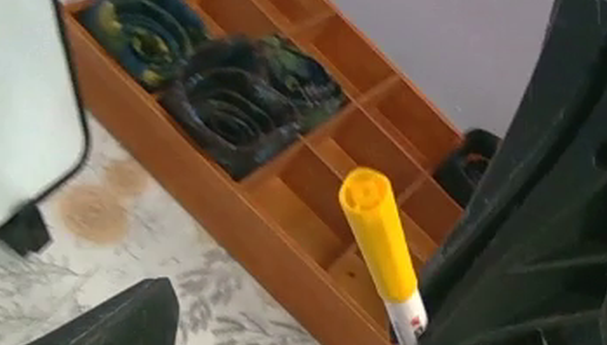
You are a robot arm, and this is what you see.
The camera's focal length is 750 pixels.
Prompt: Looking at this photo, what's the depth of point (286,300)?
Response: 526 mm.

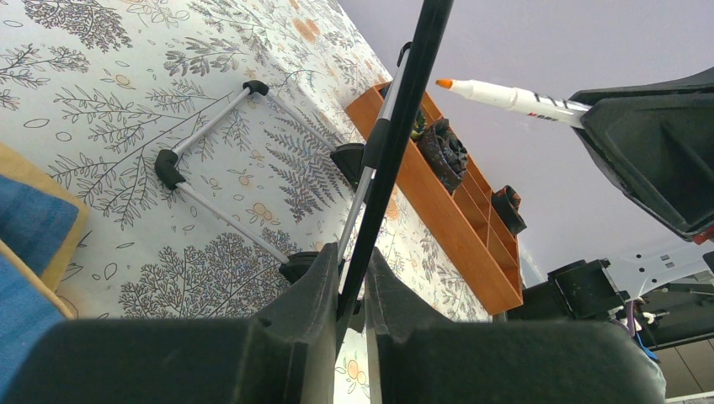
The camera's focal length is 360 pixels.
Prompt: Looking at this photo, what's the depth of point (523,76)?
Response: 717 mm.

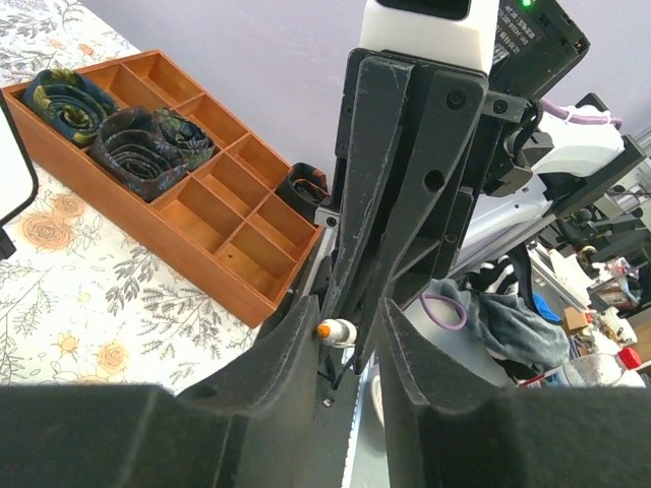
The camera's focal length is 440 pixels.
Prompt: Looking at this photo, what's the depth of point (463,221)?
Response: 206 mm.

